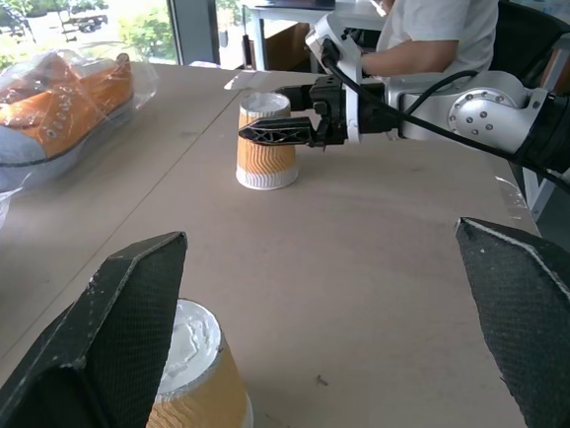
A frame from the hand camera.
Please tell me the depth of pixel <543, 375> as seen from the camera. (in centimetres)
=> 6.7
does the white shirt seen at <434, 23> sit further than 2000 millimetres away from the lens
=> no
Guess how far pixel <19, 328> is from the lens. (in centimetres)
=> 28.1
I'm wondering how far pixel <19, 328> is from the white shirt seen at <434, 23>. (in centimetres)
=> 90.8
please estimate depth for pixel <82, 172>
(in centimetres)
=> 44.2
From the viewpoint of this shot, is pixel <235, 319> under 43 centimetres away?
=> yes
